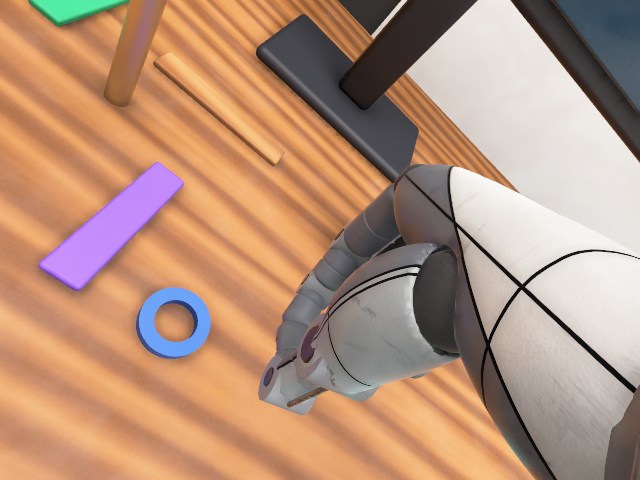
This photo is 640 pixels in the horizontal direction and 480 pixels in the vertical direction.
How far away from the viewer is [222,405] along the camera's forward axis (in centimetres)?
28.0

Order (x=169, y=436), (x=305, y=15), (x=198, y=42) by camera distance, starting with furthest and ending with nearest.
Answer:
1. (x=305, y=15)
2. (x=198, y=42)
3. (x=169, y=436)

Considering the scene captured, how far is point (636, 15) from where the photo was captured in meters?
0.404

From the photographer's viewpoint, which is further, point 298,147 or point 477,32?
point 477,32

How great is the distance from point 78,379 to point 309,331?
0.626 feet

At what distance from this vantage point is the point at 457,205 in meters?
0.094

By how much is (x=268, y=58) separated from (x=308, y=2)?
267 millimetres

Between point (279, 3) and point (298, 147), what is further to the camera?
point (279, 3)

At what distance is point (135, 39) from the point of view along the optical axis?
28.9 centimetres

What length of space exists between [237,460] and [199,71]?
1.275 ft

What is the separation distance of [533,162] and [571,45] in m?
1.699

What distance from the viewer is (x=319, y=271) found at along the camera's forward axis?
0.177 metres

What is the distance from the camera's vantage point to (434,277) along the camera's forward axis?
3.31 inches

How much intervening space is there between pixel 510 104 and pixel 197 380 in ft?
6.413

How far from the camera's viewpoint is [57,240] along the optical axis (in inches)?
10.35

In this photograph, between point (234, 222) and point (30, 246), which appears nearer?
point (30, 246)

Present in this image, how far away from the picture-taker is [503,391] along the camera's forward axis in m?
0.062

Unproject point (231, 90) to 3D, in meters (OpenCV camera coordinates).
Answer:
(-0.104, -0.176, 0.445)

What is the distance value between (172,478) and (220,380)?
0.067 m

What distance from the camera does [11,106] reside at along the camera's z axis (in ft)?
0.933

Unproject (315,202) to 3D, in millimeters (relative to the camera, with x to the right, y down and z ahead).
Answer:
(-5, -44, 446)

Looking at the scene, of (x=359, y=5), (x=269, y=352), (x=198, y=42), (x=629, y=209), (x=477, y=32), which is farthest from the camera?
(x=629, y=209)

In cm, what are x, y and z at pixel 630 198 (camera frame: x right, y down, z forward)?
(156.8, -21.0, 190.9)
